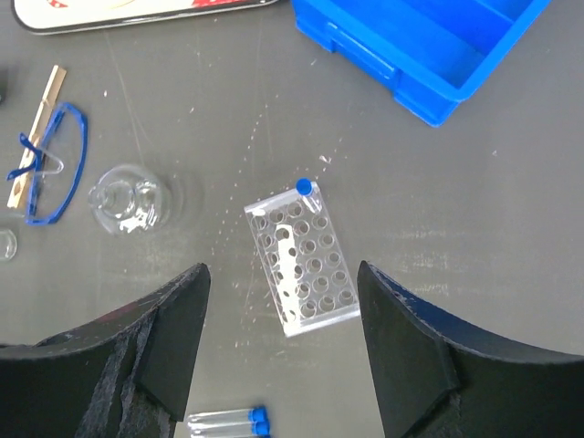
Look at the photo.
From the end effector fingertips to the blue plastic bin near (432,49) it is 32.1 cm.
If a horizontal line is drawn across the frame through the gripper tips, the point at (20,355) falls below it.
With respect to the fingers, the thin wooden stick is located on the left.
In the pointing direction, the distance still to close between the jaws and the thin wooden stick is 33.3 cm.
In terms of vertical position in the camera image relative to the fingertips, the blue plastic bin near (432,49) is further up.
